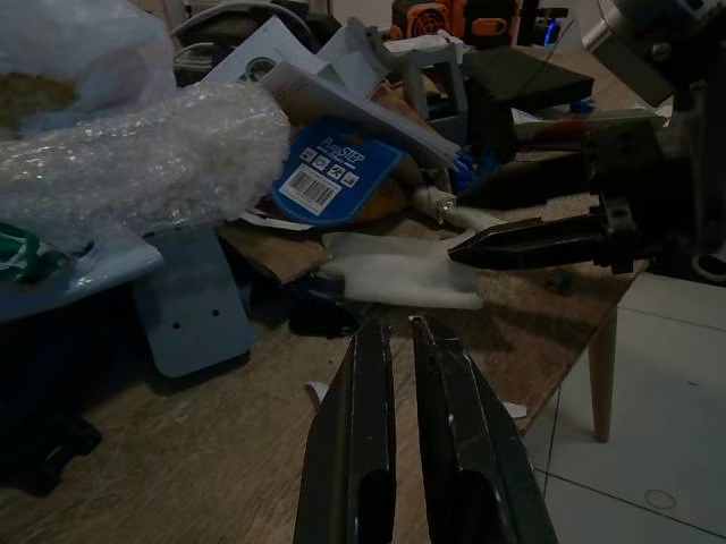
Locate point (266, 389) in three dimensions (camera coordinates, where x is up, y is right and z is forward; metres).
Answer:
(-0.063, -0.054, 0.248)

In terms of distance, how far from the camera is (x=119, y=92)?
0.250 metres

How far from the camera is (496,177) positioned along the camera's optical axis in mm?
271

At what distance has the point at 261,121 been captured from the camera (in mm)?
242

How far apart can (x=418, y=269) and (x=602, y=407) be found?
83.3cm

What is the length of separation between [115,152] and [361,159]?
0.154 metres

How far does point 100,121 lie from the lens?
0.706 feet

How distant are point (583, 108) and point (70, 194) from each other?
477 mm

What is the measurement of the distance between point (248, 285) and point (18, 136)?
139mm

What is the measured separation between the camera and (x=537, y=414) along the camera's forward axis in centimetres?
23.4

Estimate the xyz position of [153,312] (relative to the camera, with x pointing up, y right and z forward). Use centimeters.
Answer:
(-2.2, -11.4, 24.7)

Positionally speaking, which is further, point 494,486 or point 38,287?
point 38,287

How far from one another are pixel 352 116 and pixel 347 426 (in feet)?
0.878

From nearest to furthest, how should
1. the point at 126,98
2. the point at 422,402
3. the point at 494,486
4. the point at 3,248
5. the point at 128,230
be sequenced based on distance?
the point at 494,486 < the point at 422,402 < the point at 3,248 < the point at 128,230 < the point at 126,98

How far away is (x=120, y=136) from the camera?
214 mm

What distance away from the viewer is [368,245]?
0.984 feet

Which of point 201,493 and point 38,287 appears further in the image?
point 201,493

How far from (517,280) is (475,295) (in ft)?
0.178

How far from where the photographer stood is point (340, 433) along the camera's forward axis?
72 millimetres

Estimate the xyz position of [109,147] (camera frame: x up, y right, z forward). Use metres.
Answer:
(0.056, -0.115, 0.205)

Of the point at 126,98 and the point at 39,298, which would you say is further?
the point at 126,98

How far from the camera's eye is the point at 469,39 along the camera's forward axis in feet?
2.375

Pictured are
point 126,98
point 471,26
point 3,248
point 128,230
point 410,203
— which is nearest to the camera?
point 3,248
